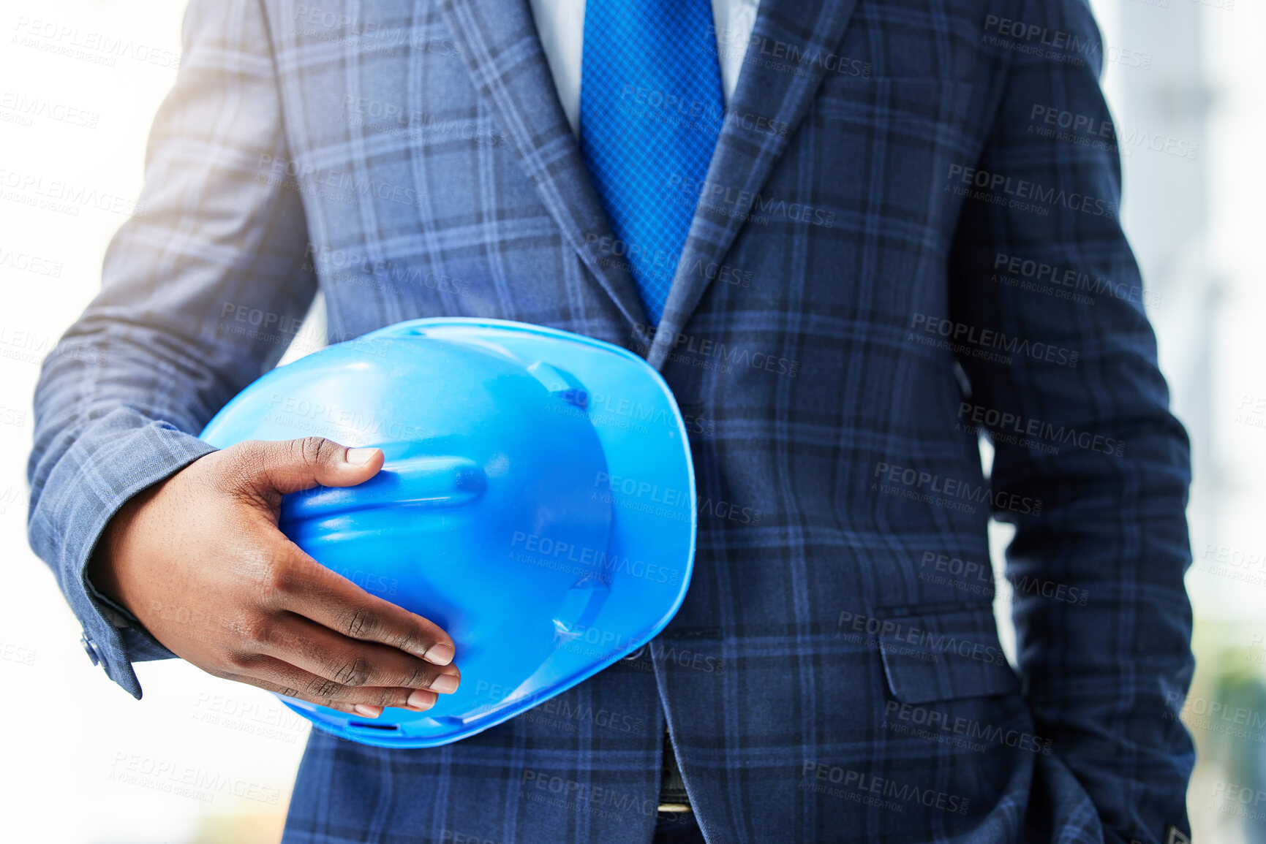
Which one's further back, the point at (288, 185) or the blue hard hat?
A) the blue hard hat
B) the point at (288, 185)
B
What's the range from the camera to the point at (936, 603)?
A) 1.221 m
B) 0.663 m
B
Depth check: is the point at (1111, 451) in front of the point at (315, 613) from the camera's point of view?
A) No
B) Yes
A
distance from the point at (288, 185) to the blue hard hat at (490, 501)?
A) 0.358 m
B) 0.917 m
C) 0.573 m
A
